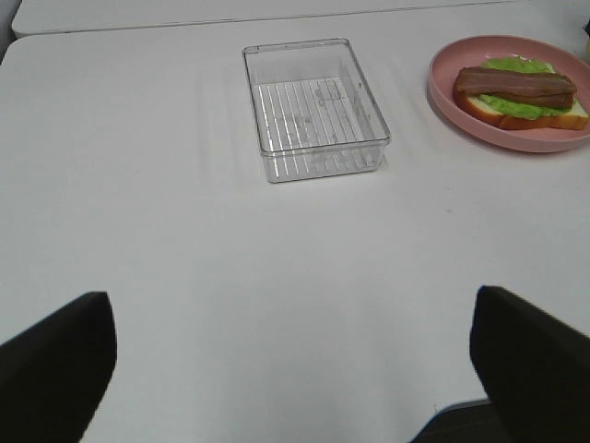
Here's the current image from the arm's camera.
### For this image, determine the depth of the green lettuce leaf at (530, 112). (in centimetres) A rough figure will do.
Estimated at 52 cm.

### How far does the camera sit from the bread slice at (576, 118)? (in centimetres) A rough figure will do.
About 52 cm from the camera.

